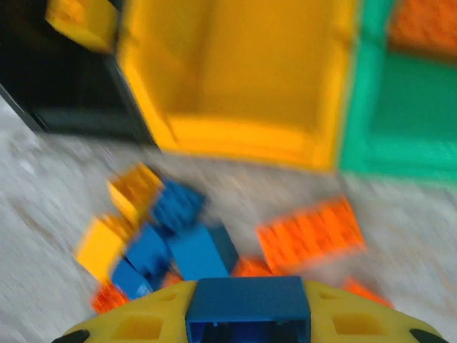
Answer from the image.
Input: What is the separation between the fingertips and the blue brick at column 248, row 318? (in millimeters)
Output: 25 mm
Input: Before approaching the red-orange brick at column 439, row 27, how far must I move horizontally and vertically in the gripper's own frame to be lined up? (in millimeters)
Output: right by 111 mm, then up by 81 mm
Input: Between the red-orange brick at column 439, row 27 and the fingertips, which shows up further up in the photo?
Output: the red-orange brick at column 439, row 27
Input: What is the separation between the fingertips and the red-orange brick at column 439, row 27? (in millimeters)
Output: 185 mm
